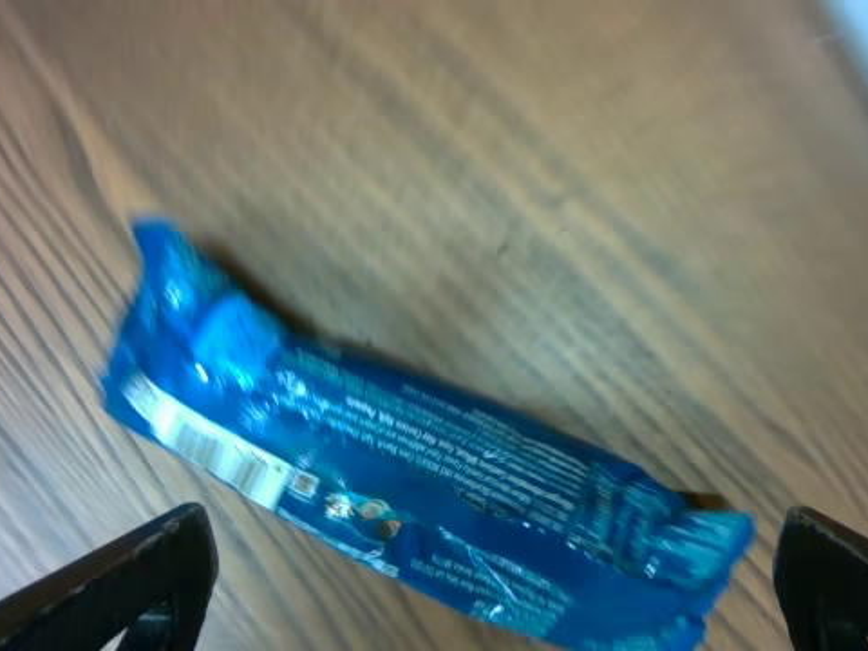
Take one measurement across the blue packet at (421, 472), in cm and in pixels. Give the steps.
Real span: about 18.0 cm
Endpoints: (123, 322), (704, 614)
Apparent span = sqrt((704 - 123)^2 + (614 - 322)^2) = 650 px
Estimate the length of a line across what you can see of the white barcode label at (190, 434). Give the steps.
Real span: about 4.9 cm
Endpoints: (124, 394), (282, 490)
Apparent span = sqrt((282 - 124)^2 + (490 - 394)^2) = 185 px
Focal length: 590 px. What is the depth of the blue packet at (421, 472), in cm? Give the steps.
Distance = focal length * real span / apparent span = 590 * 18.0 / 650 = 16.3 cm
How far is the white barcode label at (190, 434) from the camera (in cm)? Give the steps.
Distance = focal length * real span / apparent span = 590 * 4.9 / 185 = 15.6 cm
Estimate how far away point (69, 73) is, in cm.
17.7
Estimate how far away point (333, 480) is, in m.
0.153
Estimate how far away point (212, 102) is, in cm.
18.0
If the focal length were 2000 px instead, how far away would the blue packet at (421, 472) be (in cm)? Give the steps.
Distance = focal length * real span / apparent span = 2000 * 18.0 / 650 = 55.4 cm
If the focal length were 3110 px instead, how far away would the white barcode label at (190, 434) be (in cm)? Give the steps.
Distance = focal length * real span / apparent span = 3110 * 4.9 / 185 = 82.4 cm
